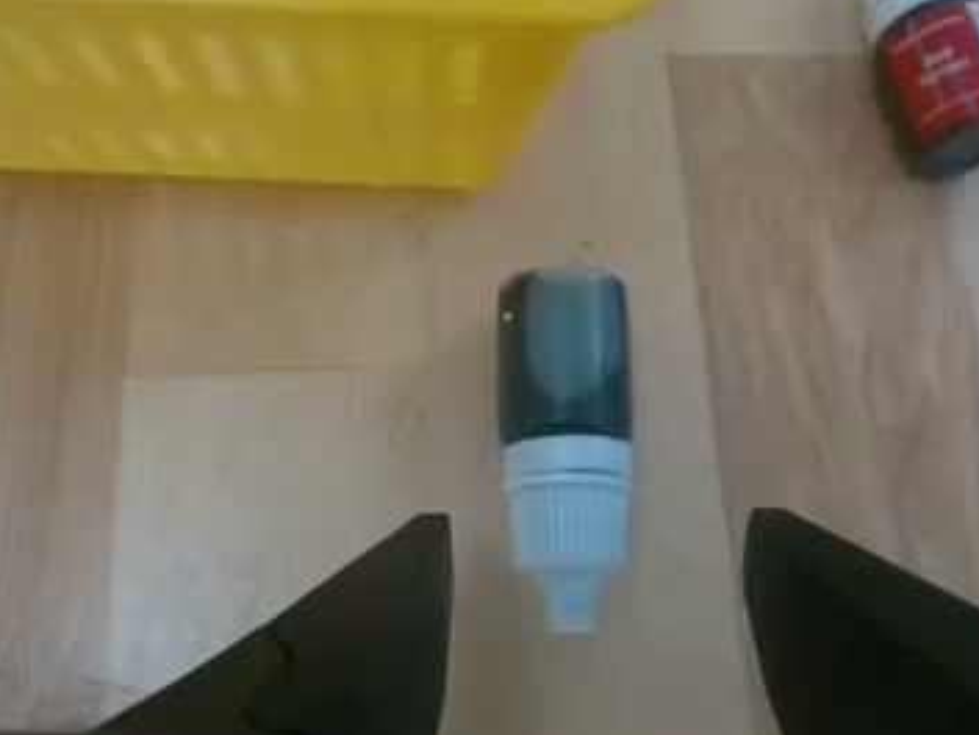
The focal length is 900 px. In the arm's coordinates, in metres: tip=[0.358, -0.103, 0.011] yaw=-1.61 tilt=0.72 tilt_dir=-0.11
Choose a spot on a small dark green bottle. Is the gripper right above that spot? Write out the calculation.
Small dark green bottle: pixel (564, 428)
Where the gripper would land: (599, 566)
Gap right in the image: about -0.005 m
Gap up in the image: about 0.017 m
Image right, in the arm's axes = (cos(yaw), sin(yaw)) = (cos(-1.61), sin(-1.61)) = (-0.039, -0.999)
Image up, in the arm's axes = (-sin(yaw), cos(yaw)) = (0.999, -0.039)
Move = gap right * image right + gap up * image up = -0.005 * (-0.039, -0.999) + 0.017 * (0.999, -0.039) = (0.017, 0.004) m
Goal = tip + move = (0.358, -0.103) + (0.017, 0.004) = (0.375, -0.099) m
Length of the move = sqrt(0.017^2 + 0.004^2) = 0.017 m
Lined up (within 0.02 m)? 0.017 < 0.02, so yes
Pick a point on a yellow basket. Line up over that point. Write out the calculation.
Yellow basket: pixel (134, 54)
Where the gripper would land: (599, 566)
Gap right in the image: about -0.056 m
Gap up in the image: about 0.050 m
Image right, in the arm's axes = (cos(yaw), sin(yaw)) = (cos(-1.61), sin(-1.61)) = (-0.039, -0.999)
Image up, in the arm's axes = (-sin(yaw), cos(yaw)) = (0.999, -0.039)
Move = gap right * image right + gap up * image up = -0.056 * (-0.039, -0.999) + 0.050 * (0.999, -0.039) = (0.052, 0.054) m
Goal = tip + move = (0.358, -0.103) + (0.052, 0.054) = (0.410, -0.049) m
Length of the move = sqrt(0.052^2 + 0.054^2) = 0.075 m
Lined up to begin with (within 0.02 m)? 0.075 >= 0.02, so no
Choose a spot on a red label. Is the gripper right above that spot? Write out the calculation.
Red label: pixel (941, 76)
Where the gripper would land: (599, 566)
Gap right in the image: about 0.056 m
Gap up in the image: about 0.076 m
Image right, in the arm's axes = (cos(yaw), sin(yaw)) = (cos(-1.61), sin(-1.61)) = (-0.039, -0.999)
Image up, in the arm's axes = (-sin(yaw), cos(yaw)) = (0.999, -0.039)
Move = gap right * image right + gap up * image up = 0.056 * (-0.039, -0.999) + 0.076 * (0.999, -0.039) = (0.074, -0.059) m
Goal = tip + move = (0.358, -0.103) + (0.074, -0.059) = (0.432, -0.162) m
Length of the move = sqrt(0.074^2 + (-0.059)^2) = 0.095 m
Lined up (within 0.02 m)? 0.095 >= 0.02, so no
